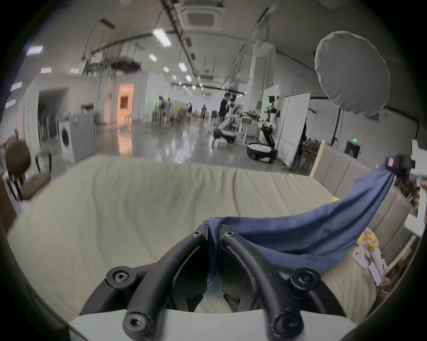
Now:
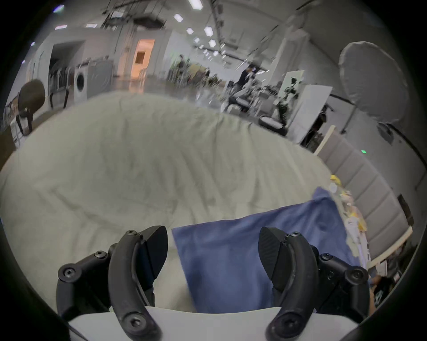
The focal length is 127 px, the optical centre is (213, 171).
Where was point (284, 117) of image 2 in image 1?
[271, 138]
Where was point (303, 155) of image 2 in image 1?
[297, 187]
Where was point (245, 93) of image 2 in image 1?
[228, 123]
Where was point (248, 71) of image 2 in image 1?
[227, 100]
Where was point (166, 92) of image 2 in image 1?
[152, 137]
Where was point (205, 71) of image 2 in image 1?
[187, 107]
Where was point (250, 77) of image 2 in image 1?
[230, 106]
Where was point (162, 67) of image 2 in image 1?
[145, 110]
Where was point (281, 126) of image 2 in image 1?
[270, 149]
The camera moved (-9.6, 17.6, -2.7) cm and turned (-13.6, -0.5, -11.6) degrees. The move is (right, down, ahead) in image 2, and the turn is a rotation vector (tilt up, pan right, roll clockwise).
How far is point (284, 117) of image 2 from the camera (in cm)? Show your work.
Same point in image 1: (271, 138)
Lens distortion: too large to triangulate
Estimated depth ≈ 243.5 cm
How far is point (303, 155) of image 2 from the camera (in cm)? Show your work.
Same point in image 1: (297, 187)
Lens distortion: too large to triangulate
Estimated depth ≈ 76.8 cm
